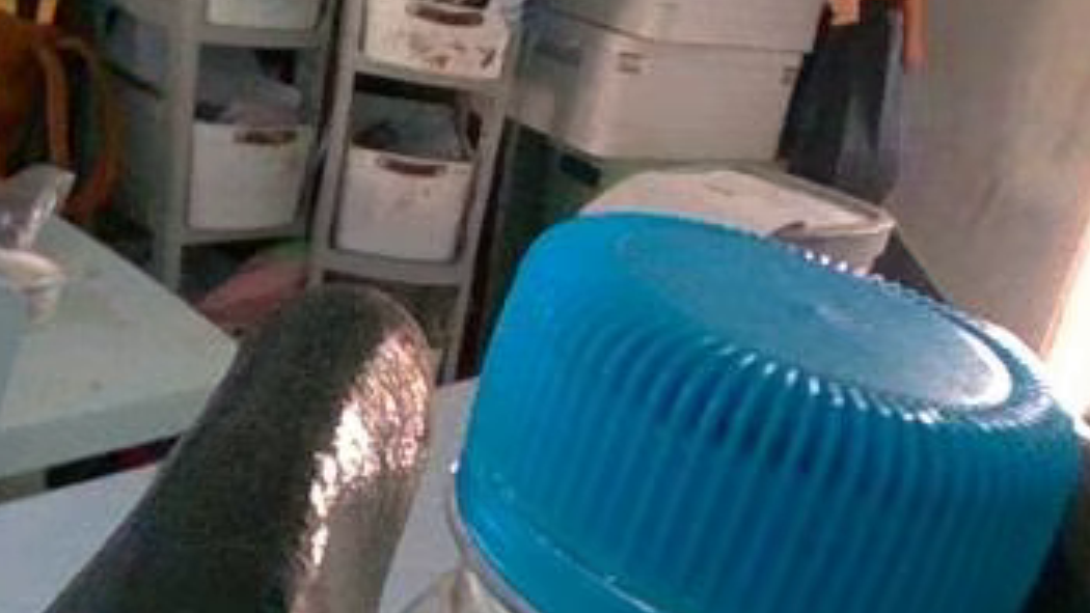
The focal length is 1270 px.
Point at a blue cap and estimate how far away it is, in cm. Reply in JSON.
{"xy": [764, 480], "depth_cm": 6.0}
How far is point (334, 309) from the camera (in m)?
0.088
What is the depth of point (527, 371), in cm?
6.8
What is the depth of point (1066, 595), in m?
0.069
